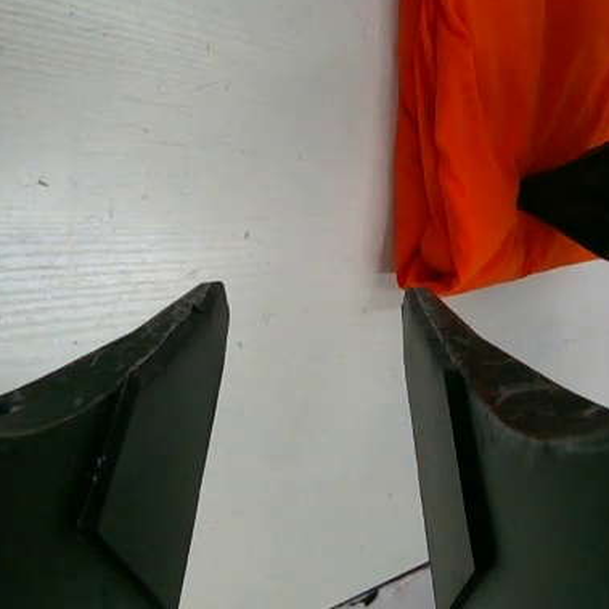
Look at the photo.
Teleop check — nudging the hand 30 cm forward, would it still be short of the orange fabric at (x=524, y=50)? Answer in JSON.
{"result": false}
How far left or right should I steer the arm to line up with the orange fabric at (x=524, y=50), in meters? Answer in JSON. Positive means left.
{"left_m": -0.113}
